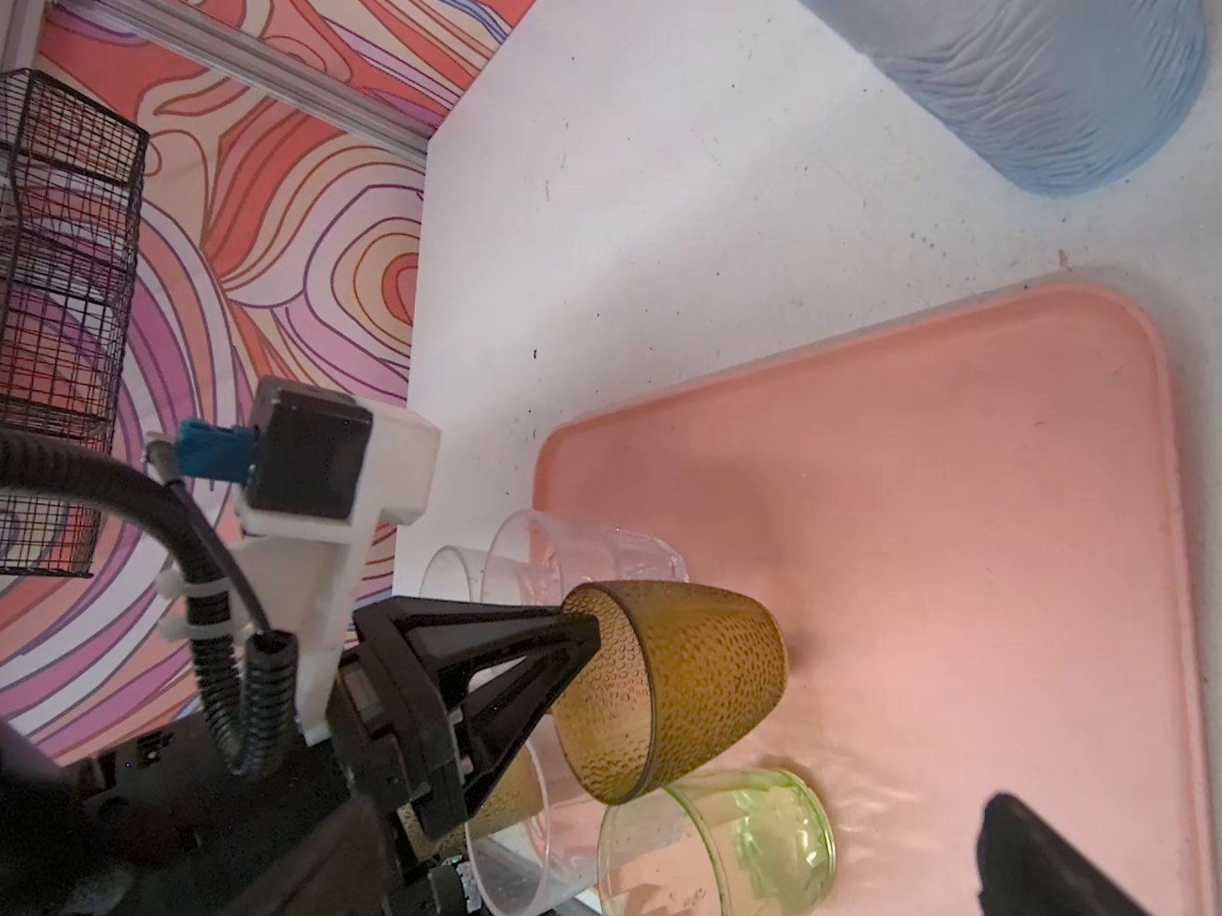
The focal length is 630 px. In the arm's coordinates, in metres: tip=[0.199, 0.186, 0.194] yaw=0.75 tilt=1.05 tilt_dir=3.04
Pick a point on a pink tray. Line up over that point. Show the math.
Pink tray: pixel (922, 482)
Going straight down, the gripper lands at: (1068, 724)
Error right in the image ≈ -0.040 m
Error up in the image ≈ 0.084 m
Image right, in the arm's axes = (cos(yaw), sin(yaw)) = (cos(0.75), sin(0.75)) = (0.732, 0.682)
Image up, in the arm's axes = (-sin(yaw), cos(yaw)) = (-0.682, 0.732)
Move = error right × image right + error up × image up = -0.040 × (0.732, 0.682) + 0.084 × (-0.682, 0.732) = (-0.087, 0.034) m
Target = tip + move = (0.199, 0.186) + (-0.087, 0.034) = (0.112, 0.220) m
Length of the move = √((-0.087)² + 0.034²) = 0.093 m
Already lined up (within 0.02 m)? 0.093 ≥ 0.02, so no
